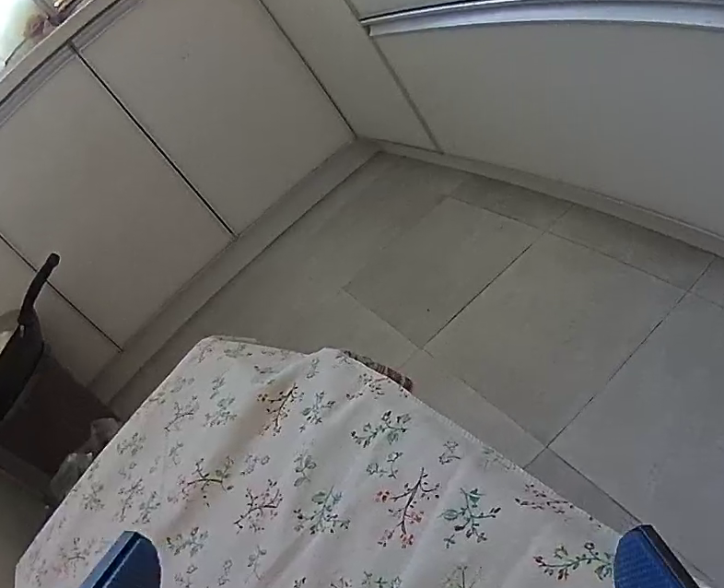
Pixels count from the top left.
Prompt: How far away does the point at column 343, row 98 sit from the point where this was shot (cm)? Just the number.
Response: 130.5

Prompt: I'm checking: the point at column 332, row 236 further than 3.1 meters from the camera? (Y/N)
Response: N

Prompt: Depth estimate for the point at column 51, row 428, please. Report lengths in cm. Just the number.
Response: 103.0

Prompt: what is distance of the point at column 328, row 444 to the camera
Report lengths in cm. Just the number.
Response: 46.2

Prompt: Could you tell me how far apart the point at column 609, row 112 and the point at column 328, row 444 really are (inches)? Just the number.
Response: 20.2

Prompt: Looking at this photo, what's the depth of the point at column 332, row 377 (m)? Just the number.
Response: 0.528

